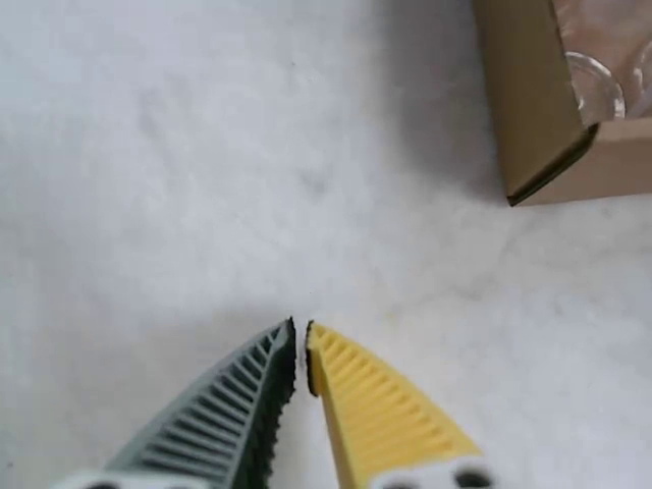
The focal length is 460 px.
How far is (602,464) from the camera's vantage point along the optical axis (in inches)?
5.27

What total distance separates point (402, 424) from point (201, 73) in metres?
0.135

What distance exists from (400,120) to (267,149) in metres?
0.047

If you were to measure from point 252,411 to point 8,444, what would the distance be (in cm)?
10.5

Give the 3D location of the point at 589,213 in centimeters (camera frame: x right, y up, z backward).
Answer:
(8.3, 1.0, -14.7)

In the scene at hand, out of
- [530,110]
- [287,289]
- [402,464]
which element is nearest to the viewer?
[402,464]

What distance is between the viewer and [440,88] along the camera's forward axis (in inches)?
6.21

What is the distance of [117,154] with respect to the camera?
15.9 cm

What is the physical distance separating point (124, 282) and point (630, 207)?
0.540ft

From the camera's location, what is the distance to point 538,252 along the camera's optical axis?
0.478 feet

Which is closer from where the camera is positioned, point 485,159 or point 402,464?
point 402,464

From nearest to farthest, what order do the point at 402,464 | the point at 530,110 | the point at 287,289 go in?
the point at 402,464 → the point at 530,110 → the point at 287,289

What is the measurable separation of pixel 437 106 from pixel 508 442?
0.108 metres

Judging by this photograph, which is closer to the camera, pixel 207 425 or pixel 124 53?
pixel 207 425

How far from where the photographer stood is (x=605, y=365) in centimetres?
13.9

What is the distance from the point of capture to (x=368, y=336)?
0.473 feet

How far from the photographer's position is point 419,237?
0.488 feet

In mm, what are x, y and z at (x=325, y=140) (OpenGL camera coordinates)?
(-1, 36, -157)

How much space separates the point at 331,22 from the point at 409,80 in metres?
0.036

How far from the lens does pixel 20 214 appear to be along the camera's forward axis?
15.7 cm

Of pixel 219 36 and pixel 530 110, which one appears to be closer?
pixel 530 110

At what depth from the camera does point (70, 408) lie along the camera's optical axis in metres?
0.144

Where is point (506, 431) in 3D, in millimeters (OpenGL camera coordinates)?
(53, -55, -137)
